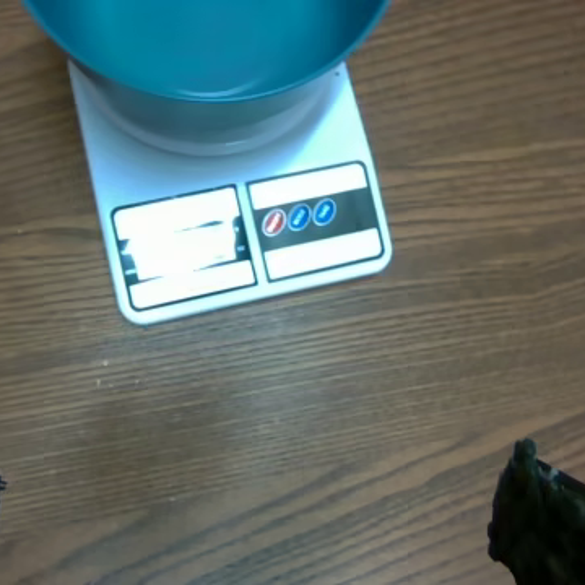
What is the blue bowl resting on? a kitchen scale
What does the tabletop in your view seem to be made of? wood
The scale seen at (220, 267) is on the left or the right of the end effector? That's left.
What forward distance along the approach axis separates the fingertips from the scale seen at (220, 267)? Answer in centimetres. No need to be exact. 19 centimetres or so.
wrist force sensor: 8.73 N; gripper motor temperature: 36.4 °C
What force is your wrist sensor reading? 8.73 N
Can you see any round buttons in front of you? yes, three
